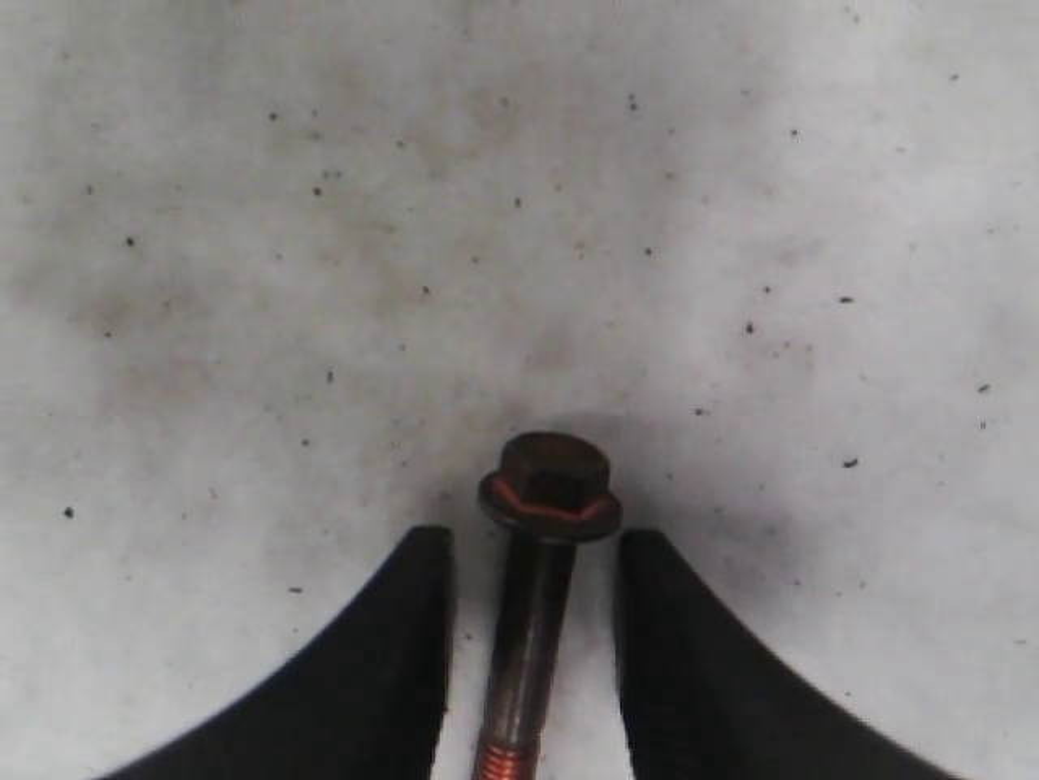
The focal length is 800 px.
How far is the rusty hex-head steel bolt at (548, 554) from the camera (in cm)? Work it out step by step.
Physical size ≈ 4.5 cm
Opposite edges: (545, 722), (551, 433)
Size in pixels = √((551 − 545)² + (722 − 433)²) = 289 px
Depth = focal length × physical size / size in pixels = 800 × 4.5 / 289 = 12.5 cm
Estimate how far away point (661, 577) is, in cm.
9.7
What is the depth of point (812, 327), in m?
0.12
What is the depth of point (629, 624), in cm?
10.5
